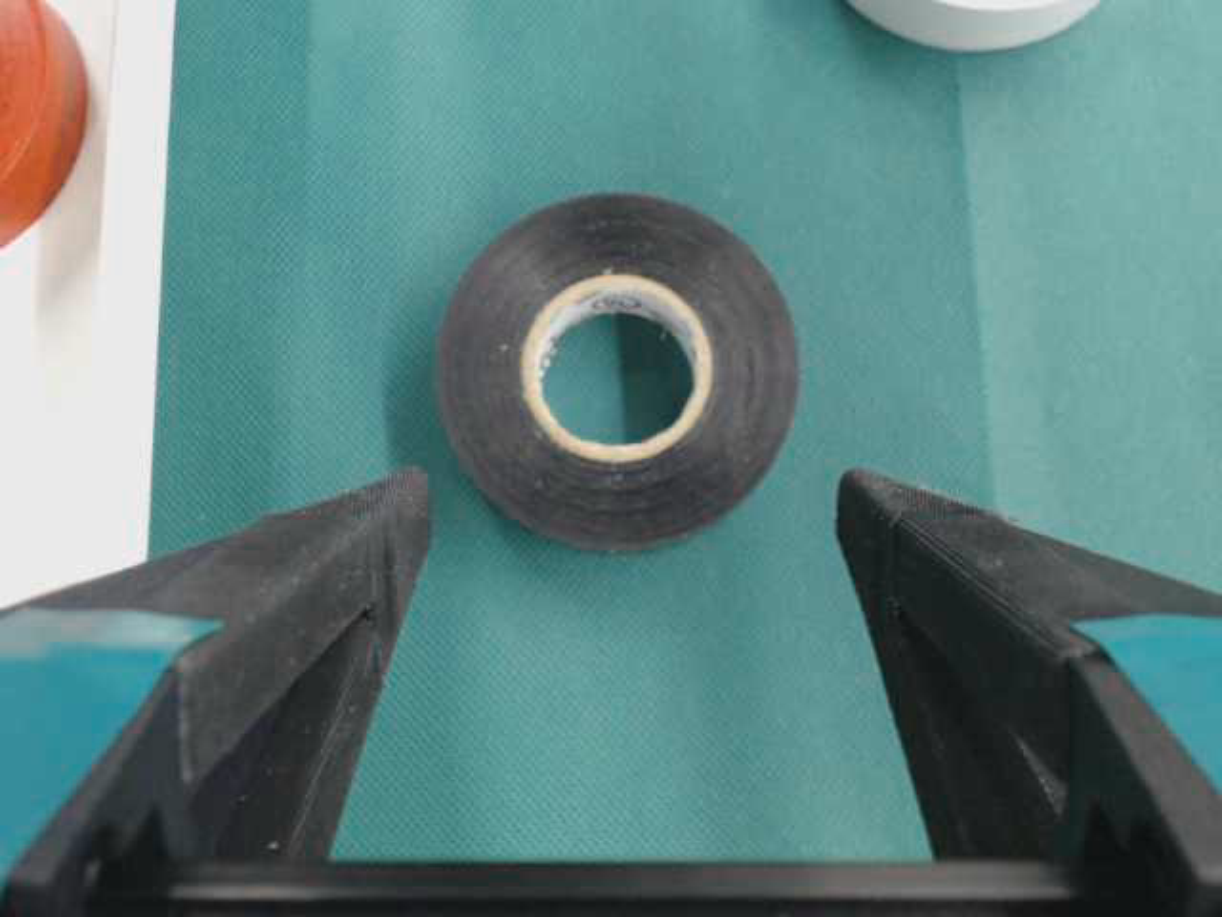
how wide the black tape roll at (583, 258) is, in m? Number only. 0.068
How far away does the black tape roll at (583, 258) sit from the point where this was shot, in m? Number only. 0.236
